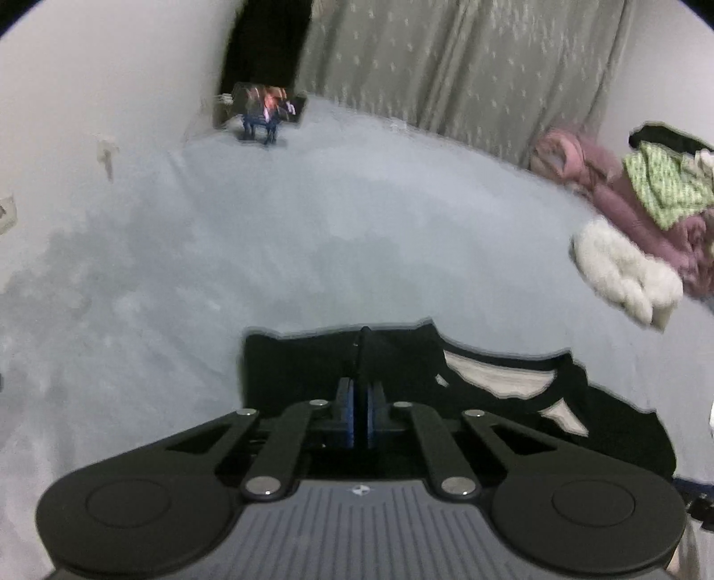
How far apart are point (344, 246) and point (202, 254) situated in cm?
15.2

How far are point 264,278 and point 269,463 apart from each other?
233 mm

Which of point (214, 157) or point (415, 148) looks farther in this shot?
point (415, 148)

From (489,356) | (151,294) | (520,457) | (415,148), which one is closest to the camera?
(520,457)

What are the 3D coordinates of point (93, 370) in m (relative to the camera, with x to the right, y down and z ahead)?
(-0.171, 0.039, 0.162)

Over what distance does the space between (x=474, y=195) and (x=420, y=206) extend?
225 millimetres

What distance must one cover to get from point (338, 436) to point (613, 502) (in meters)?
0.075

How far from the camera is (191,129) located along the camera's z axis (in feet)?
4.955

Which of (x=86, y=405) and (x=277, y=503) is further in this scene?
(x=86, y=405)

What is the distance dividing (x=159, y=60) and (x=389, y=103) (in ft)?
4.791

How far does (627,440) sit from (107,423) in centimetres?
41.6

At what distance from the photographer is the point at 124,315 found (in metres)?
0.202

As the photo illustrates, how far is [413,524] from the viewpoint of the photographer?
4.9 centimetres

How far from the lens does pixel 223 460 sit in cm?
6.7

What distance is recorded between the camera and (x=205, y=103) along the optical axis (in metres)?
1.540

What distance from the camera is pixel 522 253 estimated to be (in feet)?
1.621

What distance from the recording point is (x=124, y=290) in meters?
0.217

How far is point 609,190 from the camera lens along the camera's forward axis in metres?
1.165

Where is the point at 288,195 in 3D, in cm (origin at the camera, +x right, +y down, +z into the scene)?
(-9.6, -15.5, 42.8)

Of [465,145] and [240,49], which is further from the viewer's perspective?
[465,145]

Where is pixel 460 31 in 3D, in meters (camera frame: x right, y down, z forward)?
(0.651, -1.793, 1.511)

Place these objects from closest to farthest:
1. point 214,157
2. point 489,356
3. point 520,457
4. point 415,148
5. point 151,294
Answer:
1. point 520,457
2. point 151,294
3. point 489,356
4. point 214,157
5. point 415,148

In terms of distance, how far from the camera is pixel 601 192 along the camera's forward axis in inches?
47.32
